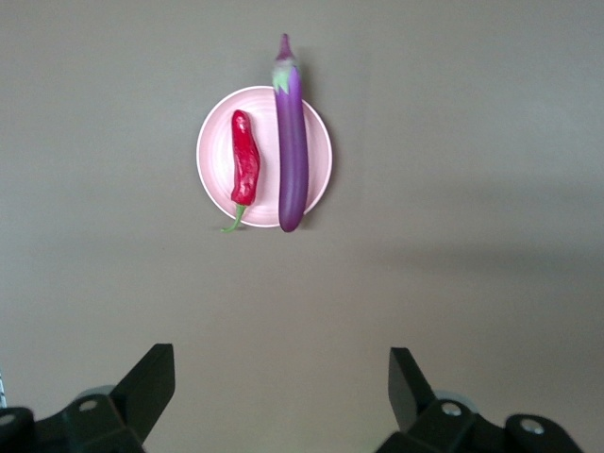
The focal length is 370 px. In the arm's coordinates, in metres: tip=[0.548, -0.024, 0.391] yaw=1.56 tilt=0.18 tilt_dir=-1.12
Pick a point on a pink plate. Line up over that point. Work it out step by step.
Pink plate: pixel (218, 156)
Spot straight below the gripper: (341, 227)
Error right in the picture ≈ -0.181 m
Error up in the picture ≈ 0.110 m
Picture right, in the arm's axes = (cos(yaw), sin(yaw)) = (cos(1.56), sin(1.56)) = (0.011, 1.000)
Picture up, in the arm's axes = (-sin(yaw), cos(yaw)) = (-1.000, 0.011)
Move = error right × picture right + error up × picture up = -0.181 × (0.011, 1.000) + 0.110 × (-1.000, 0.011) = (-0.112, -0.180) m
Goal = tip + move = (0.548, -0.024) + (-0.112, -0.180) = (0.436, -0.204) m
Length of the move = √((-0.112)² + (-0.180)²) = 0.212 m
Already lined up (within 0.02 m)? 0.212 ≥ 0.02, so no
